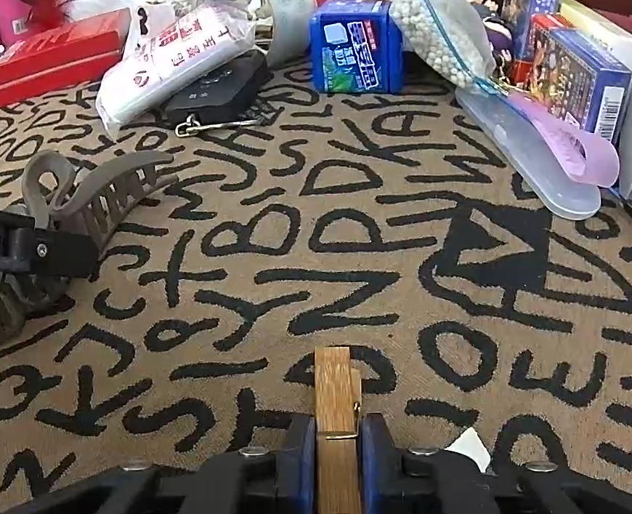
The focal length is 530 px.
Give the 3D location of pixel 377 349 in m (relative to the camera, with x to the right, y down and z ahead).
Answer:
(0.021, 0.032, 0.186)

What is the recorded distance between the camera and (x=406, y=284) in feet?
0.69

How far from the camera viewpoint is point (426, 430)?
159mm

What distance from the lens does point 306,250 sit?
23.1cm

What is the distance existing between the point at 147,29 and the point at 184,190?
0.18 metres

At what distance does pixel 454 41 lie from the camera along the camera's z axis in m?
0.29

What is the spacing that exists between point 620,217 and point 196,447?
20.6 cm

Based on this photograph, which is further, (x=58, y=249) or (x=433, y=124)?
(x=433, y=124)

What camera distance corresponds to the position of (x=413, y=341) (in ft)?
0.61

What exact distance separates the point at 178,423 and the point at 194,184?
145 mm

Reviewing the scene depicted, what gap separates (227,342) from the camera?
0.645 ft

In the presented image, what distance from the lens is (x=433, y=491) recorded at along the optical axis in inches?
3.22

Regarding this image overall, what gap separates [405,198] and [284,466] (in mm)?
176

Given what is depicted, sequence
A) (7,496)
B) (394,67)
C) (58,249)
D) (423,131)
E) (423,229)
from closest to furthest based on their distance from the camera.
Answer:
(7,496) → (58,249) → (423,229) → (423,131) → (394,67)

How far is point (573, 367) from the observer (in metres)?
0.17

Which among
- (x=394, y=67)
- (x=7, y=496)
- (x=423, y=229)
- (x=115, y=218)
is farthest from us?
(x=394, y=67)

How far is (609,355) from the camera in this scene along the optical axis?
0.17 metres

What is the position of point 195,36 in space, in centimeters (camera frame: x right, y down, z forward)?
(-7.6, -14.0, 31.9)

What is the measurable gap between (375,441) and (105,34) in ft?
1.43

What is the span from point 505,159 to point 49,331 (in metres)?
0.23

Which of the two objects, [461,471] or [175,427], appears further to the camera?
[175,427]

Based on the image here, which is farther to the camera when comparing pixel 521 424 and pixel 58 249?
pixel 58 249

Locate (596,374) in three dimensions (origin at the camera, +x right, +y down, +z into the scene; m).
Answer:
(0.095, 0.038, 0.164)
